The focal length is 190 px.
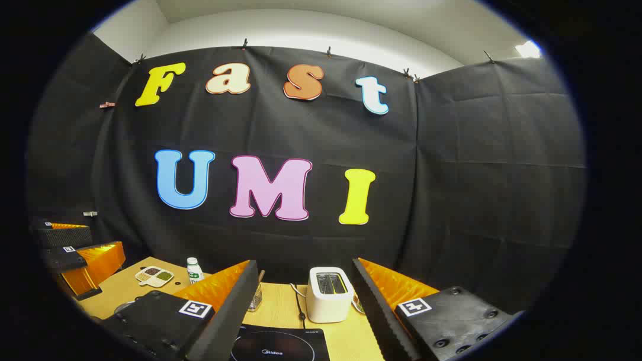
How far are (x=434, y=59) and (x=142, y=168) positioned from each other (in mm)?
2600

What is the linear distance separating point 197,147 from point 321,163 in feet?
2.10

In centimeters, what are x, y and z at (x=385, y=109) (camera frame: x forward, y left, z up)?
(106.5, -41.1, 49.3)

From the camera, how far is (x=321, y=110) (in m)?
0.96

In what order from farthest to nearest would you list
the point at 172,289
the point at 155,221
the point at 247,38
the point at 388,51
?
the point at 388,51
the point at 247,38
the point at 155,221
the point at 172,289

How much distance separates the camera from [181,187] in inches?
30.10

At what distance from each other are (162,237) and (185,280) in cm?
32.4

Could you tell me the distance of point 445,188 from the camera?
0.89 m

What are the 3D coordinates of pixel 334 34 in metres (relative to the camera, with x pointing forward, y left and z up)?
(1.155, -0.152, 1.388)

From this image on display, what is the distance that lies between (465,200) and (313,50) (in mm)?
1364

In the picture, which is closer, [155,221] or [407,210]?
[155,221]

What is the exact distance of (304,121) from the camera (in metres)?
0.94

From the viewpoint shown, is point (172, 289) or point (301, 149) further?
point (301, 149)

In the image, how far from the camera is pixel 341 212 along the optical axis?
37.57 inches

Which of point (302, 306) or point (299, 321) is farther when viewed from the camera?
point (302, 306)

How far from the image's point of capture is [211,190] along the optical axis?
0.81 metres

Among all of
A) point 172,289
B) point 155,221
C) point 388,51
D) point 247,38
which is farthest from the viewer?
point 388,51

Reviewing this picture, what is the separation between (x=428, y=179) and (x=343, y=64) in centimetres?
97.2

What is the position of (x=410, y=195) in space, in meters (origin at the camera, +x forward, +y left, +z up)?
(1.067, -0.547, -0.105)

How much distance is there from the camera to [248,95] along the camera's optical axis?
2.870ft

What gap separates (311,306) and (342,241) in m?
0.49

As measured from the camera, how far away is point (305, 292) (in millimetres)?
678

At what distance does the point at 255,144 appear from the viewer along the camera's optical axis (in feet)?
2.87
